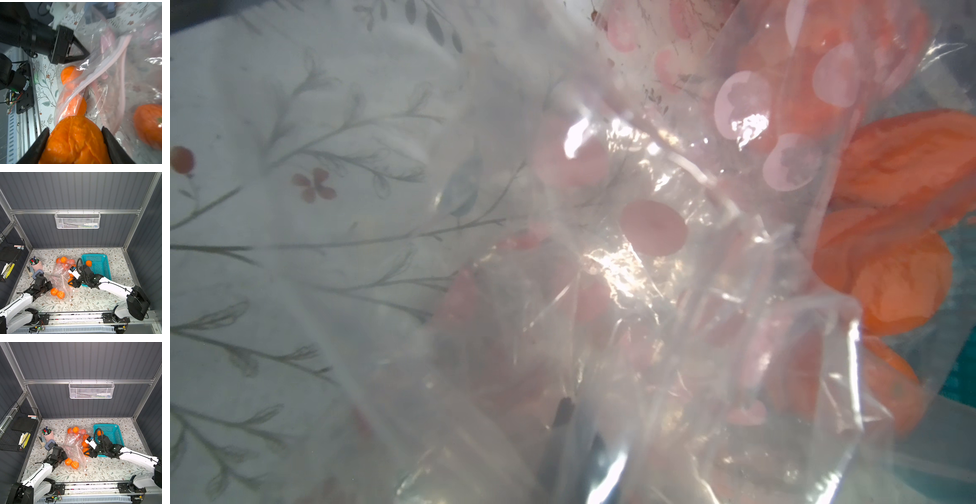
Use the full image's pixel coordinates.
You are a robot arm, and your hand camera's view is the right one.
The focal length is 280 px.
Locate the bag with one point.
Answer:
[606,262]

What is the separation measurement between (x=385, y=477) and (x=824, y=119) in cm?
24.0

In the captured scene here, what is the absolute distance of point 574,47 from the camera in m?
0.15

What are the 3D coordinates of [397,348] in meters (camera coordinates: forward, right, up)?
(0.109, -0.067, -0.035)

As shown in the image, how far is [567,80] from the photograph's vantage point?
0.486 ft

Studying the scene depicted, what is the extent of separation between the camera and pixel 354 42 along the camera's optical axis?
0.11 meters

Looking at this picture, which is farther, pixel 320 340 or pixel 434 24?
pixel 434 24

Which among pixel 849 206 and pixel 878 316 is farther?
pixel 849 206

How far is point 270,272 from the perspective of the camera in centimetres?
9.6

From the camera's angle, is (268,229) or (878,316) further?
(878,316)

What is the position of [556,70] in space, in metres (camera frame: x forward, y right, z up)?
(0.146, -0.009, 0.088)

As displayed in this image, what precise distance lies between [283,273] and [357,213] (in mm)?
29

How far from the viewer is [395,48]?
4.60 inches

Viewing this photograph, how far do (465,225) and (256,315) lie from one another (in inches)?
2.82

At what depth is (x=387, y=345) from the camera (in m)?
0.11

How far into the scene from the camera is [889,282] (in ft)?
0.50

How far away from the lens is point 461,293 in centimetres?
11.9

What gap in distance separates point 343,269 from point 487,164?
0.07m
